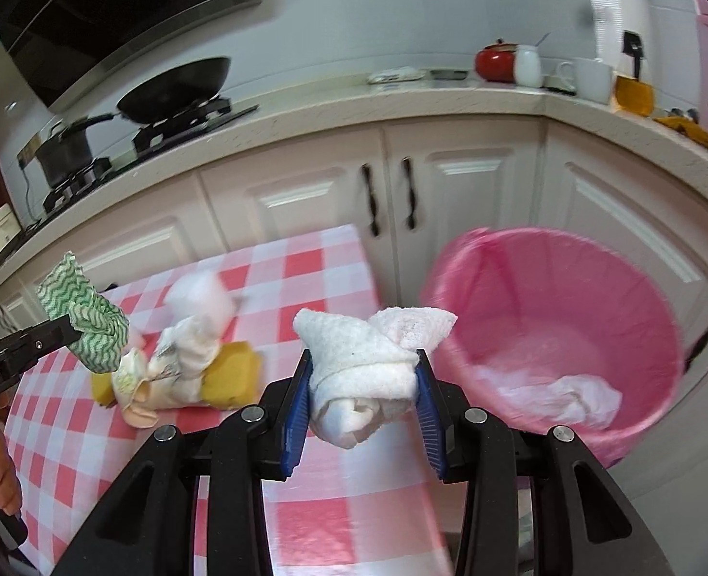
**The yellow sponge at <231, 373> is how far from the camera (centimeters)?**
24.8

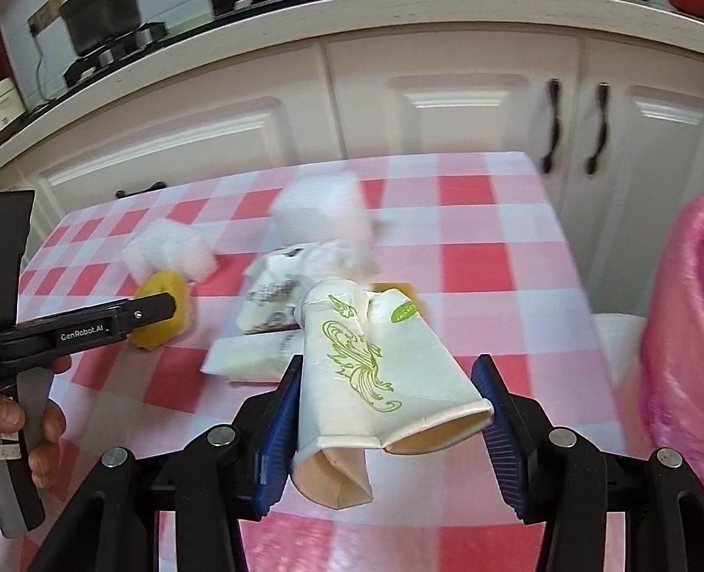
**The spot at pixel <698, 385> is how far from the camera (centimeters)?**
13.4

